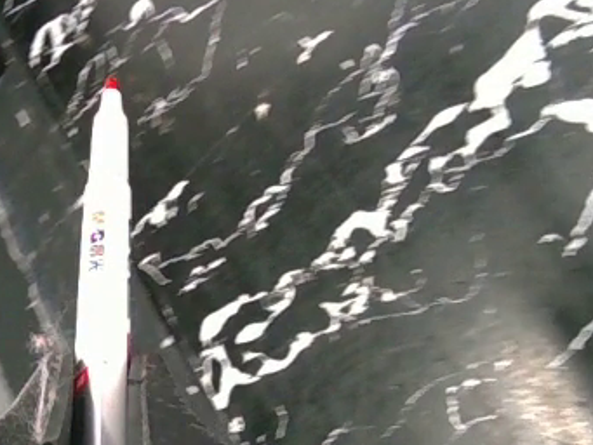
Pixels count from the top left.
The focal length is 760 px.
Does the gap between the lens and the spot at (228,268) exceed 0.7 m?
No
